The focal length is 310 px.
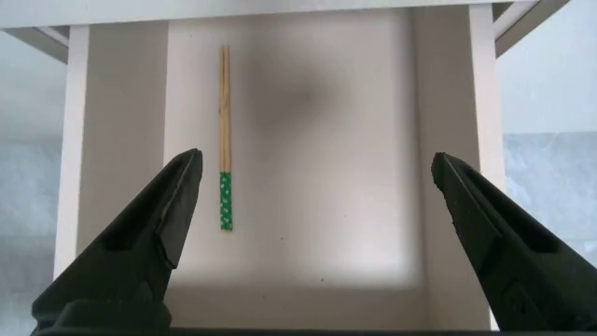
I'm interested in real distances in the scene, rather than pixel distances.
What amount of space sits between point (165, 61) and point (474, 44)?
0.353 meters

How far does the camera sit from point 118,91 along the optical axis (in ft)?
1.004

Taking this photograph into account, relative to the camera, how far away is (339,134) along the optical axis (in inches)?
15.81

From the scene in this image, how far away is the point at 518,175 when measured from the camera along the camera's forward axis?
2.316 feet

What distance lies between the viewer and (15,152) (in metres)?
0.793

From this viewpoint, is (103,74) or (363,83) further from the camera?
(363,83)

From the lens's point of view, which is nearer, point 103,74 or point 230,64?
point 103,74

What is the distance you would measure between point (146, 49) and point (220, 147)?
5.64 inches

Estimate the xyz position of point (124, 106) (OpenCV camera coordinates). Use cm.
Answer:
(-18.0, -6.2, 31.6)

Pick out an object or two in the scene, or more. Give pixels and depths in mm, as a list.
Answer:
- chopsticks (226,140): 410 mm
- drawer floor (326,215): 389 mm

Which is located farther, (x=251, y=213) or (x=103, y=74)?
(x=251, y=213)

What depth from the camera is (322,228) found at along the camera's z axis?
15.19 inches

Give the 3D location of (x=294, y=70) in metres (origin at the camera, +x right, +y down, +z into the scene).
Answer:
(-0.004, -0.131, 0.416)

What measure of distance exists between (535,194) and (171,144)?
785mm

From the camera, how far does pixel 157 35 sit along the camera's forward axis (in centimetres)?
37.6

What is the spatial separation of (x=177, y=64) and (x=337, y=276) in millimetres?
345

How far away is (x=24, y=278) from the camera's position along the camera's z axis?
75.5 centimetres

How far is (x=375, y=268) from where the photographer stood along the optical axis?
14.51 inches
